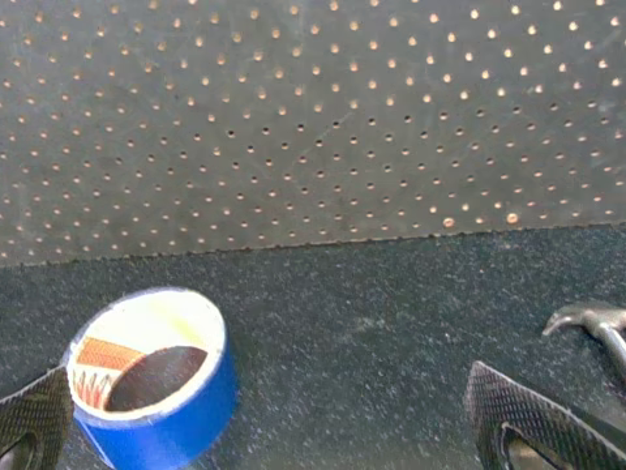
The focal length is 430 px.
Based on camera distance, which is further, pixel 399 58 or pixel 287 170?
pixel 287 170

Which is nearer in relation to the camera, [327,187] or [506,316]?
[506,316]

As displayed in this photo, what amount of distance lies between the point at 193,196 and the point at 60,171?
10.7 cm

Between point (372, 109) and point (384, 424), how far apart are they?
205 millimetres

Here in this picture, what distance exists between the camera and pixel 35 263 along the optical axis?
365 millimetres

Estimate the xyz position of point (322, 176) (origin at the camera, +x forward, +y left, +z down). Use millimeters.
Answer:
(334, -7, -45)

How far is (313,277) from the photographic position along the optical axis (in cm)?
33.7

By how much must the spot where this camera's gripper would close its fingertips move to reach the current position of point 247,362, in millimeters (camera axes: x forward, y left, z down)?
(175, 33, 51)

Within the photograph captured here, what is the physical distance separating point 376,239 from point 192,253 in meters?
0.16

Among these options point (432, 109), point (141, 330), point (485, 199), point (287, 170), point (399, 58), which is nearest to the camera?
point (141, 330)

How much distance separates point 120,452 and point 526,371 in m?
0.23

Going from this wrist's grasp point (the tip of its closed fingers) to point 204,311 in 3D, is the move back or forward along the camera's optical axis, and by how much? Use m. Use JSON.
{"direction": "forward", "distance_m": 0.149}

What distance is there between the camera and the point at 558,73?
0.989 ft

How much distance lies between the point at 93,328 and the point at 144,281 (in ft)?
0.37

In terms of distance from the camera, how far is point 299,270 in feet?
1.13

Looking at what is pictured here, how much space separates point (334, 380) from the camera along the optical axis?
261mm

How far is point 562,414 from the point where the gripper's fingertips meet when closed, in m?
0.06

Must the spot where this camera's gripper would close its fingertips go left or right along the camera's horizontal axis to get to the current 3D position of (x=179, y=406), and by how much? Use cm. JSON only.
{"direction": "left", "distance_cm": 5.3}

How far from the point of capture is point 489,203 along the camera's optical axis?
13.88 inches

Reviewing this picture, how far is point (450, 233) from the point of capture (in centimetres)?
36.7

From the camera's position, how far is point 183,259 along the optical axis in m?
0.36

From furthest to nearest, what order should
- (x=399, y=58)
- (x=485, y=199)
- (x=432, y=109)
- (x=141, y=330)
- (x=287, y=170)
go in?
1. (x=485, y=199)
2. (x=287, y=170)
3. (x=432, y=109)
4. (x=399, y=58)
5. (x=141, y=330)

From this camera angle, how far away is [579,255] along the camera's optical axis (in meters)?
0.34

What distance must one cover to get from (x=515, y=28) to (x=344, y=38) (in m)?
0.11

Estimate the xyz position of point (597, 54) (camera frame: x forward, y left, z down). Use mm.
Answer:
(296, -183, -117)

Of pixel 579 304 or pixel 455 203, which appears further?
pixel 455 203

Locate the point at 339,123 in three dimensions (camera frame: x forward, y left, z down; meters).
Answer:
(0.311, -0.018, -0.080)
